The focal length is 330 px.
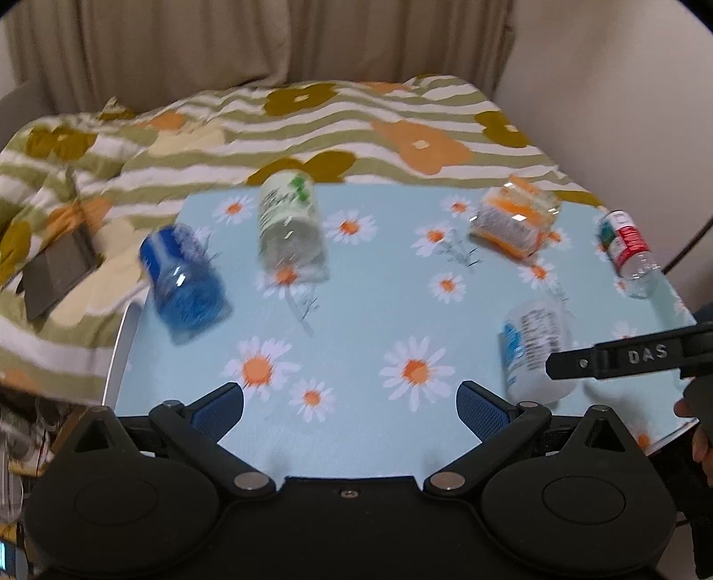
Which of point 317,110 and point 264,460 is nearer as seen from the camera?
point 264,460

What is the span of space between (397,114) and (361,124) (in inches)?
7.56

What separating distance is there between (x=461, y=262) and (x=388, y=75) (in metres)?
1.253

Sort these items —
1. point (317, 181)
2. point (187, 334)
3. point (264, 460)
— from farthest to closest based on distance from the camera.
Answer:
point (317, 181), point (187, 334), point (264, 460)

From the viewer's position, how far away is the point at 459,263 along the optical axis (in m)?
0.349

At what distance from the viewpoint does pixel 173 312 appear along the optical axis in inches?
10.31

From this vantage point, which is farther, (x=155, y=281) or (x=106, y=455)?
(x=155, y=281)

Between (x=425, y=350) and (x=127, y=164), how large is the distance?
3.092ft

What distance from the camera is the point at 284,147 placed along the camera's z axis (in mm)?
789

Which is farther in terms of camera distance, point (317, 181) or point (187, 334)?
point (317, 181)

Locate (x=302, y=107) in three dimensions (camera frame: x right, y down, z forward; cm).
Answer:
(-14.9, -64.2, 91.2)

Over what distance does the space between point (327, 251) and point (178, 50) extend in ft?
4.130

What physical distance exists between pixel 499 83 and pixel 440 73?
27.0 cm

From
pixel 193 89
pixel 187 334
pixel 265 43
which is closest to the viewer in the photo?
pixel 187 334

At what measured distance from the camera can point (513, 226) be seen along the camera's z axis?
32.8cm

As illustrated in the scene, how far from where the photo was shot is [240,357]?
27.3 cm

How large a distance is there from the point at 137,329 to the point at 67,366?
1.378ft

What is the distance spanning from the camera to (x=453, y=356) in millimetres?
284

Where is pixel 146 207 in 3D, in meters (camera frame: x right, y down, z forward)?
(-0.486, -0.244, 0.664)

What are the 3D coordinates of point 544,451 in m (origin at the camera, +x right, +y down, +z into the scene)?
(0.062, 0.045, 0.085)

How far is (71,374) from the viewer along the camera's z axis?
479 mm

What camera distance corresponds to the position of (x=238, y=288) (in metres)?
0.314

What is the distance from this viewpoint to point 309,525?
0.162ft
